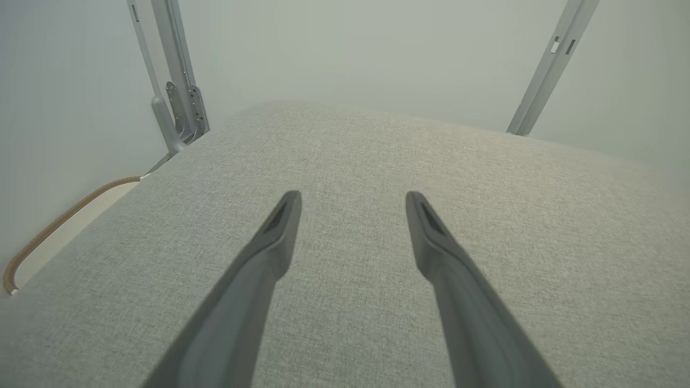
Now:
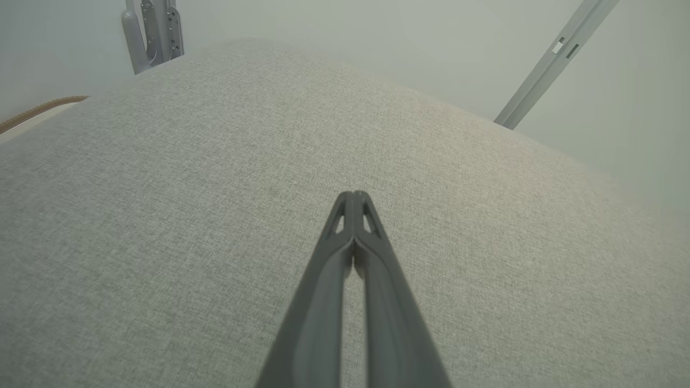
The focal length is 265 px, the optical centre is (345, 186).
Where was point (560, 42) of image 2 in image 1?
[556, 41]
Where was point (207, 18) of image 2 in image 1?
[223, 88]
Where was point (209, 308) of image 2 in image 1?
[267, 362]
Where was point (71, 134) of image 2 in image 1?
[131, 221]
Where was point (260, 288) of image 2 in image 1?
[308, 337]
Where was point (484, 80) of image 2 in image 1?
[489, 91]
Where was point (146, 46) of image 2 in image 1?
[175, 122]
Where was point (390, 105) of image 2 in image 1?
[399, 140]
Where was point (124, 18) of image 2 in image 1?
[153, 103]
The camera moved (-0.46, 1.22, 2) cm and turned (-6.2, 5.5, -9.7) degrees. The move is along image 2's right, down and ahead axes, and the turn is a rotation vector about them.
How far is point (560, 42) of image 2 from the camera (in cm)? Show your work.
Match in image 1: (556, 41)
Lens distortion: too large to triangulate
Estimated depth ≈ 56.4 cm
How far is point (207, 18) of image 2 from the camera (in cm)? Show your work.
Match in image 1: (223, 88)
Lens distortion: small
Corrected for the turn = (223, 88) rotated by (6.2, -5.5, 9.7) degrees = (206, 24)
Parallax in y = 24 - 18 = 6 px, too small to triangulate
Estimated depth ≈ 67.2 cm
